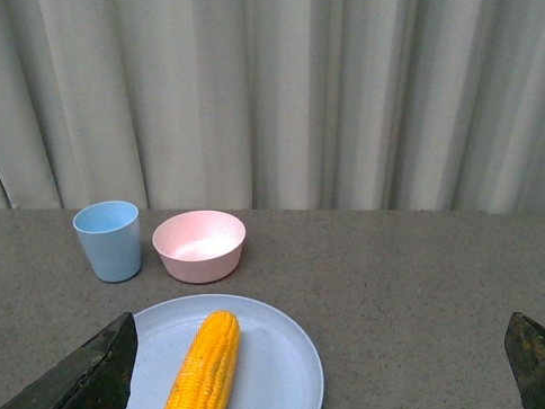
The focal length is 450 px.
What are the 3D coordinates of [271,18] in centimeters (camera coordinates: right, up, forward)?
(-0.1, 24.8, 60.7)

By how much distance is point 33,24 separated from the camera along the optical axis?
0.61 m

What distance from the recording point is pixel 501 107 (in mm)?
664

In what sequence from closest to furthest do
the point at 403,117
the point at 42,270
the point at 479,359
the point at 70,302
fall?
the point at 479,359 → the point at 70,302 → the point at 42,270 → the point at 403,117

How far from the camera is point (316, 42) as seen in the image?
0.61 m

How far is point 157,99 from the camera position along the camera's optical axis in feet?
2.13

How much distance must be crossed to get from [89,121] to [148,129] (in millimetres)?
82

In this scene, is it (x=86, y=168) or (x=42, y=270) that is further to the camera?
(x=86, y=168)

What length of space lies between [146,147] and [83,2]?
210 mm

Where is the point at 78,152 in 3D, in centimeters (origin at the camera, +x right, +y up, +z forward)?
(-28.6, 7.6, 66.3)

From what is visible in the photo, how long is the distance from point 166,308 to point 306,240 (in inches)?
9.53

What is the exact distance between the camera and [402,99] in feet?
2.21

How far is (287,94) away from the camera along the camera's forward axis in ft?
2.12

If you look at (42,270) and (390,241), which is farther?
(390,241)

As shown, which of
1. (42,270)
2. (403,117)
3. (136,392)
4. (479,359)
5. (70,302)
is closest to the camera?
(136,392)

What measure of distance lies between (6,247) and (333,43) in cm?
54.7

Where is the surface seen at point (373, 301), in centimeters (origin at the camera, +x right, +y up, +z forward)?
(11.9, -11.4, 52.4)

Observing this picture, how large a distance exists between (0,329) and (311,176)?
0.46m

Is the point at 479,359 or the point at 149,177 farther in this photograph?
the point at 149,177

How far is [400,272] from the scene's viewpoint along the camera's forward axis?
57.6cm

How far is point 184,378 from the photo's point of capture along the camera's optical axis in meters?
0.37

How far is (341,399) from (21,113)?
58.0cm

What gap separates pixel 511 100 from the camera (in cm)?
64.9
